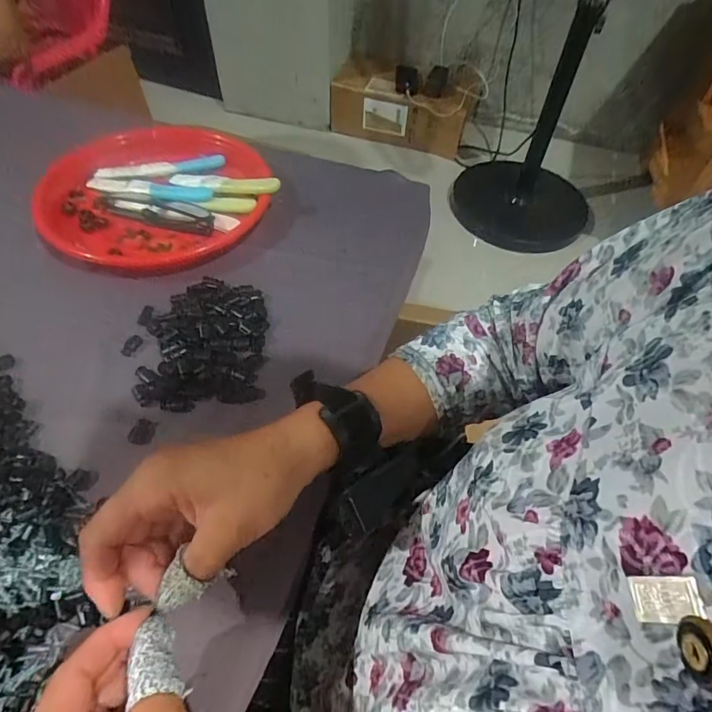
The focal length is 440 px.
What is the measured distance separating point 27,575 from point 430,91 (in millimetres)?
2056

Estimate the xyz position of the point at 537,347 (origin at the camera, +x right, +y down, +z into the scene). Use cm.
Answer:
(12.7, -0.6, 31.1)

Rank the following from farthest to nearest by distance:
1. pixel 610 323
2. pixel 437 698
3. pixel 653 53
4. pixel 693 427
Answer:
pixel 653 53 > pixel 610 323 > pixel 437 698 > pixel 693 427

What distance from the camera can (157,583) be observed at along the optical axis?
0.820 ft

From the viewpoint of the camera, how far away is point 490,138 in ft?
6.75

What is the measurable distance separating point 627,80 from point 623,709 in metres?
2.27

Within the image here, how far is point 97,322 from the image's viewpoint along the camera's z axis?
433 millimetres

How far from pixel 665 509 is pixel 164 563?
0.849ft

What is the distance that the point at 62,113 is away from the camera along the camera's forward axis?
2.647 feet

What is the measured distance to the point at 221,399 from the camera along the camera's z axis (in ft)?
1.26

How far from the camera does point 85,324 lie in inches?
16.97

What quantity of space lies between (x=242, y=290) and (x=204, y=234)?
110 mm

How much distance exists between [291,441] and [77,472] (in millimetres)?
195

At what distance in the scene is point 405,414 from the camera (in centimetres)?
31.0

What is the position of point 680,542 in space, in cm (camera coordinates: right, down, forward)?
(12.1, 7.0, 16.6)

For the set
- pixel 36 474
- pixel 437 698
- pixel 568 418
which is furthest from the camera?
pixel 36 474

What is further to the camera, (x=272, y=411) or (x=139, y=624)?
(x=272, y=411)

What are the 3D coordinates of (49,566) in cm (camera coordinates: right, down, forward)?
(-20.4, 14.0, 29.5)

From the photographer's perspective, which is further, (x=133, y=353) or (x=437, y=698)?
(x=133, y=353)

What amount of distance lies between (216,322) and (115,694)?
0.940 feet

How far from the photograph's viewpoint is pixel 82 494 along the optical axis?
1.093 feet

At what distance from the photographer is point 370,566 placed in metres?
0.39

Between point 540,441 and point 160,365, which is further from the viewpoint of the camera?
point 160,365
